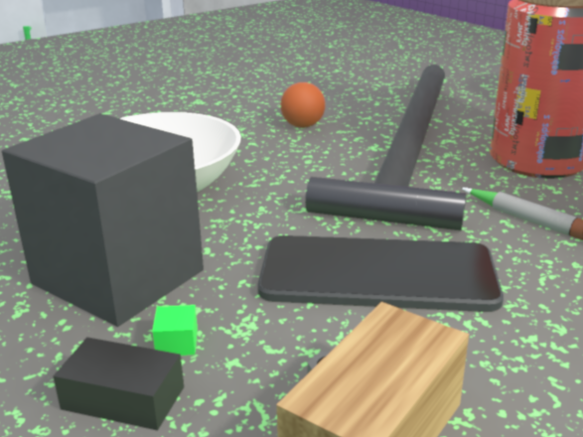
The camera is separated from the ball @ x=302, y=104 by 649mm.
The depth at the jar @ x=554, y=73 is 524mm.
The block @ x=120, y=382 and pixel x=217, y=247 differ in depth, and the closer of them is the block @ x=120, y=382.
